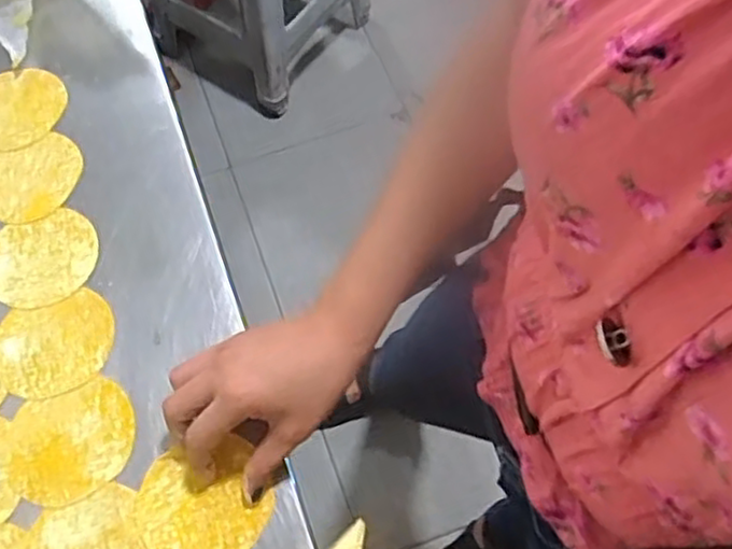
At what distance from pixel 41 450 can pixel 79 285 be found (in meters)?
0.12

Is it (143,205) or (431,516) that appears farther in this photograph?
(431,516)

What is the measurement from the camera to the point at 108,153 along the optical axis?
57.4cm

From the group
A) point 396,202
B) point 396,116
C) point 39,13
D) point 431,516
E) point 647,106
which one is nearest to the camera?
point 647,106

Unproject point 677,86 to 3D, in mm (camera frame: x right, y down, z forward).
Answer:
(82, -50, 201)

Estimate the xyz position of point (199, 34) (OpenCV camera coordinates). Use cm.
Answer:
(-37.6, -54.2, 160.0)

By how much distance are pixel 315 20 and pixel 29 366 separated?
113.9cm

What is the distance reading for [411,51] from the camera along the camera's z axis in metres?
1.60

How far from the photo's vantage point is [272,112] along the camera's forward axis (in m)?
1.53

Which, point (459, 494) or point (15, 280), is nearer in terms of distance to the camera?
point (15, 280)

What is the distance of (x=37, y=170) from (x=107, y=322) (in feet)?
0.50

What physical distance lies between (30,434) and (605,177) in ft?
1.36

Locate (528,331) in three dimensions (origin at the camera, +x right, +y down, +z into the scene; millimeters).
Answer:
(75, 25, 359)

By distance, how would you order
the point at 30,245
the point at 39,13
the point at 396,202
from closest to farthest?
the point at 396,202 < the point at 30,245 < the point at 39,13

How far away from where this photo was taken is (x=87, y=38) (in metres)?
0.64

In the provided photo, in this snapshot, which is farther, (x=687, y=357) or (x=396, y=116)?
(x=396, y=116)

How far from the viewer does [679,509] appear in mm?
262

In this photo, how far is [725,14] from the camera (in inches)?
7.34

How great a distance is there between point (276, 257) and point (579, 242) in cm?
123.6

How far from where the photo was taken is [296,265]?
4.847 feet

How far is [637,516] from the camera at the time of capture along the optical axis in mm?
318

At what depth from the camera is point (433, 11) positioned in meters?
1.59

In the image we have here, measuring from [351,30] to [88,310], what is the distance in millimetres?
1248
